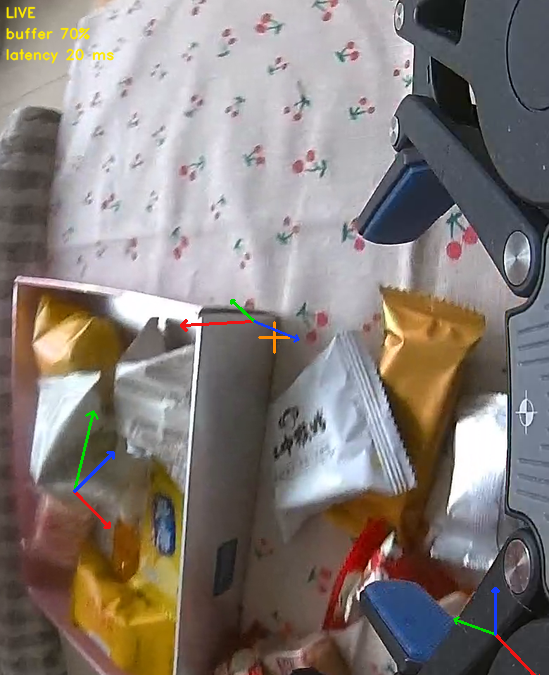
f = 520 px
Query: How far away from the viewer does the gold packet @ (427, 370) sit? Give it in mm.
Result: 180
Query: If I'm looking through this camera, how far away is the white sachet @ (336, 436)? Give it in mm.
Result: 195
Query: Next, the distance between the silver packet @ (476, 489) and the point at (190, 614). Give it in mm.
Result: 153
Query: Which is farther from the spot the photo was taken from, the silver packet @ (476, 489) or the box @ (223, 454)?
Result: box
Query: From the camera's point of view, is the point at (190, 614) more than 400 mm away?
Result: No.
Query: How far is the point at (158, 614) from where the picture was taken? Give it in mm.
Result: 271
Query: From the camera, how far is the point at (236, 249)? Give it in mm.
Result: 258
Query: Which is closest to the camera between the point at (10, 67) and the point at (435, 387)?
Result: point at (435, 387)
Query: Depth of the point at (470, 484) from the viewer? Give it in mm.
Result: 167
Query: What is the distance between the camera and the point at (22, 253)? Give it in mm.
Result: 385
